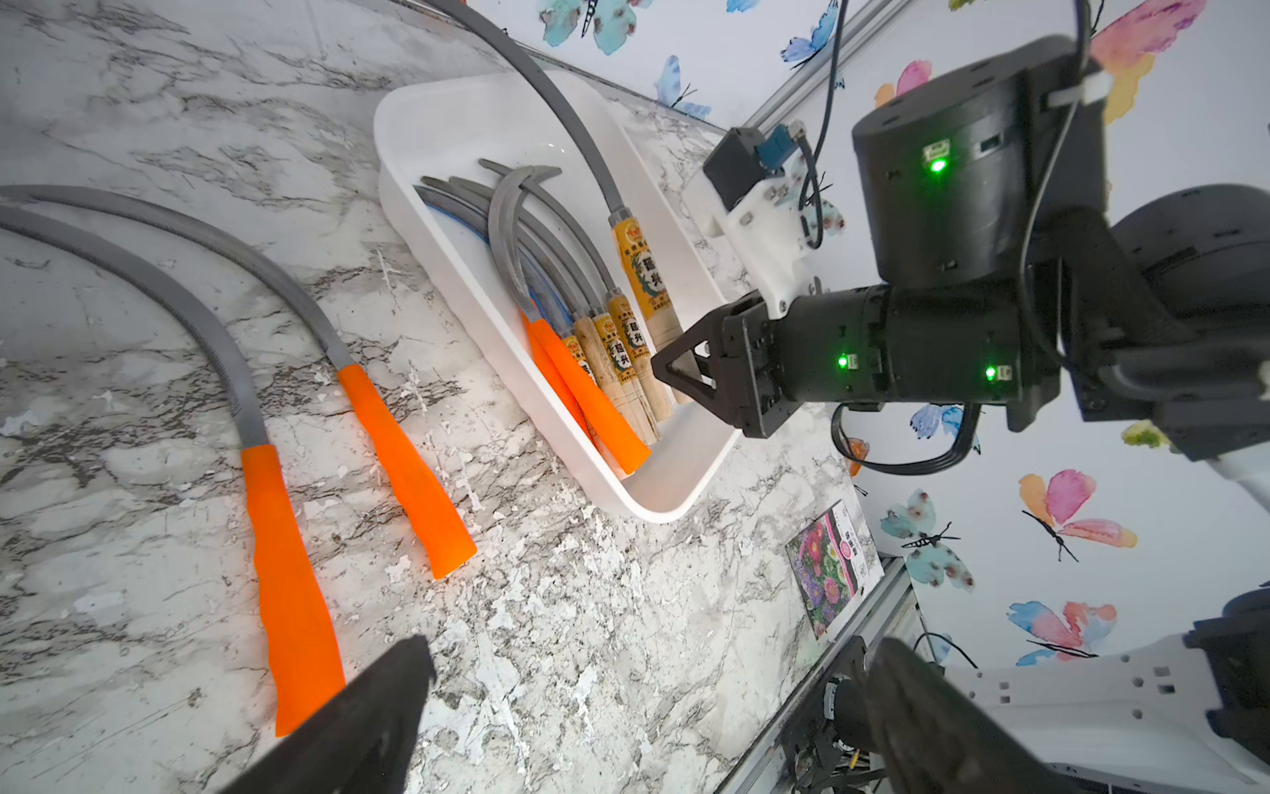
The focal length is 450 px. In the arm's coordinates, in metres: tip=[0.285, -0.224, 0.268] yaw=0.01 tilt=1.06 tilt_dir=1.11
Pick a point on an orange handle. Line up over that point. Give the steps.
Orange handle: pixel (421, 494)
Going straight down, the gripper lands at: (381, 630)
Error right in the image ≈ 0.003 m
Error up in the image ≈ 0.077 m
Image right, in the arm's axes = (cos(yaw), sin(yaw)) = (cos(0.01), sin(0.01)) = (1.000, 0.010)
Image up, in the arm's axes = (-sin(yaw), cos(yaw)) = (-0.010, 1.000)
Move = error right × image right + error up × image up = 0.003 × (1.000, 0.010) + 0.077 × (-0.010, 1.000) = (0.002, 0.077) m
Goal = tip + move = (0.285, -0.224) + (0.002, 0.077) = (0.287, -0.147) m
Length of the move = √(0.002² + 0.077²) = 0.077 m
Already lined up (within 0.02 m)? 0.077 ≥ 0.02, so no
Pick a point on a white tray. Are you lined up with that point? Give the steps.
White tray: pixel (447, 122)
Going straight down, the gripper lands at: (381, 630)
Error right in the image ≈ -0.038 m, ignoring height (the point only appears right of the landing spot because of the viewpoint)
Error up in the image ≈ 0.348 m
Image right, in the arm's axes = (cos(yaw), sin(yaw)) = (cos(0.01), sin(0.01)) = (1.000, 0.010)
Image up, in the arm's axes = (-sin(yaw), cos(yaw)) = (-0.010, 1.000)
Move = error right × image right + error up × image up = -0.038 × (1.000, 0.010) + 0.348 × (-0.010, 1.000) = (-0.041, 0.348) m
Goal = tip + move = (0.285, -0.224) + (-0.041, 0.348) = (0.244, 0.124) m
Length of the move = √((-0.041)² + 0.348²) = 0.350 m
Lined up (within 0.02 m)? 0.350 ≥ 0.02, so no
